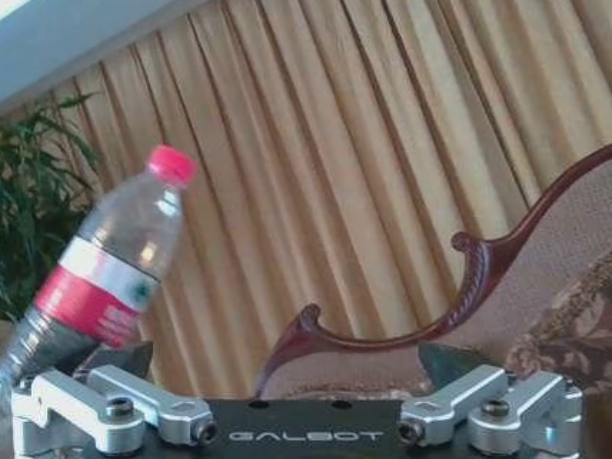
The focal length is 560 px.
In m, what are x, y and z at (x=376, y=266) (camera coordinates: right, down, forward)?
(0.297, 0.157, 2.418)

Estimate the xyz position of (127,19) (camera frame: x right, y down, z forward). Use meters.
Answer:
(-0.778, -0.922, 2.376)

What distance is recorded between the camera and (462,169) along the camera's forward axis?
2267 mm

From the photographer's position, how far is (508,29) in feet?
7.416

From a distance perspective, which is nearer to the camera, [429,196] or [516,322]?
[516,322]

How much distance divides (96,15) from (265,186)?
1025 mm

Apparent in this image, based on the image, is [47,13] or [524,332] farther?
[47,13]

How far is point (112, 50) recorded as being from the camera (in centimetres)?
272.3

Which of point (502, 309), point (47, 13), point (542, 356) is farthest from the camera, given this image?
point (47, 13)

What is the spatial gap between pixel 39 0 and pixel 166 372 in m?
1.743

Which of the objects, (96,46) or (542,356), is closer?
(542,356)

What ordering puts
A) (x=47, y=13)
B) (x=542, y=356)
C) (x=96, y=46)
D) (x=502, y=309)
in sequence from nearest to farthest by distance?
(x=542, y=356) < (x=502, y=309) < (x=47, y=13) < (x=96, y=46)

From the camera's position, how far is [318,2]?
8.052 feet

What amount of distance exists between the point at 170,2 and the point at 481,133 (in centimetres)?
142.0

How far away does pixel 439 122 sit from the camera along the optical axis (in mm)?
2291

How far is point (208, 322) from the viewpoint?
2683 millimetres

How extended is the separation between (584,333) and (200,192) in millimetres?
1706

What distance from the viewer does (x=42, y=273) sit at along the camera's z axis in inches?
79.82

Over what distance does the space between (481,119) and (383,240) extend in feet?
2.035

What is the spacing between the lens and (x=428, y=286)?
237.1 centimetres

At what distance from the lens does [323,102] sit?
2457mm

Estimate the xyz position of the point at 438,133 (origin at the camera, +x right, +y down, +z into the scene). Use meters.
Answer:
(0.528, -0.387, 2.297)

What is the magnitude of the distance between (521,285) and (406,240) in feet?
2.303
